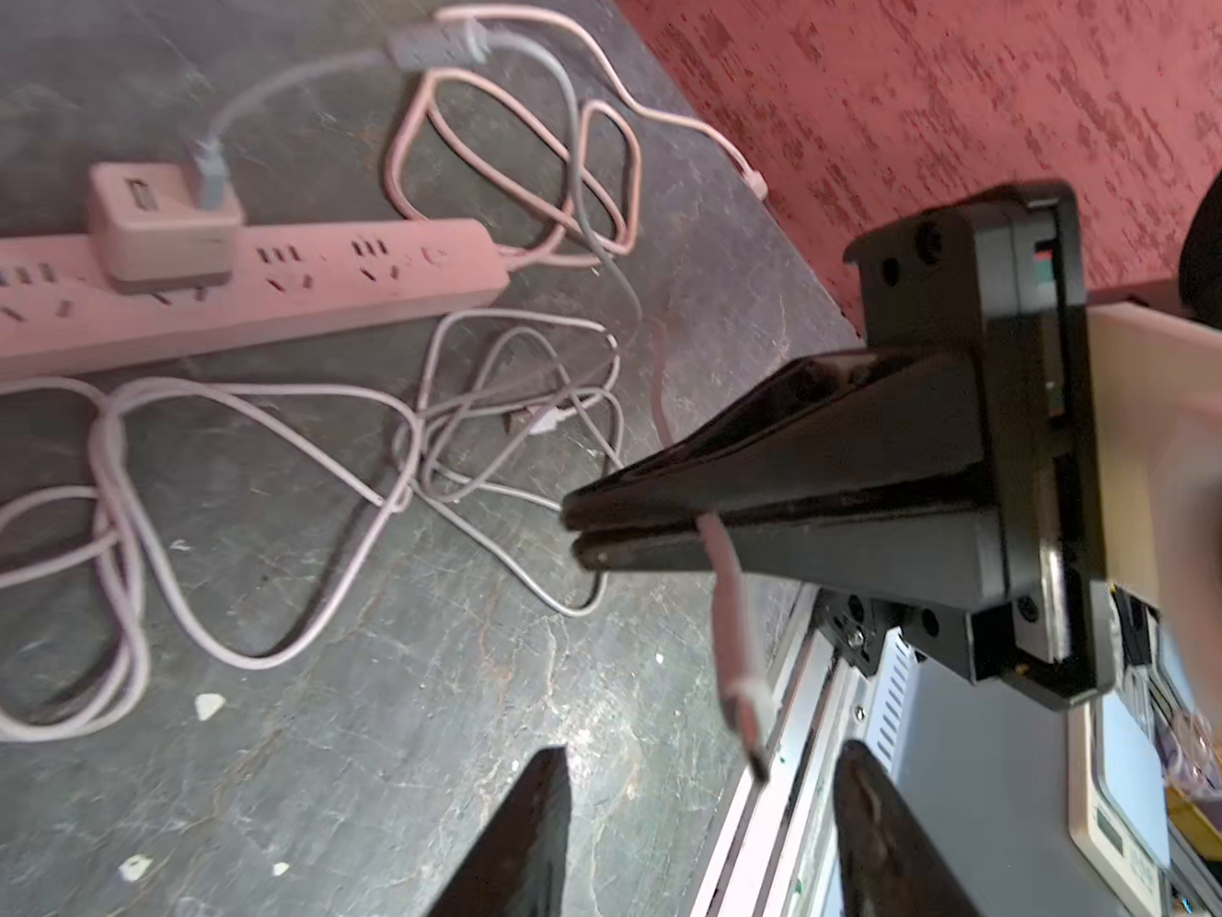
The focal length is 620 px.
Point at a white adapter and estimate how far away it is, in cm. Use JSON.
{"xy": [164, 245], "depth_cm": 22.9}
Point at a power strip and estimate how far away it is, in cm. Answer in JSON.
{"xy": [10, 306], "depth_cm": 22.1}
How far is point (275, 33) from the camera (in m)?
0.363
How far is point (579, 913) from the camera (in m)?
0.293
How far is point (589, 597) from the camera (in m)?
0.359
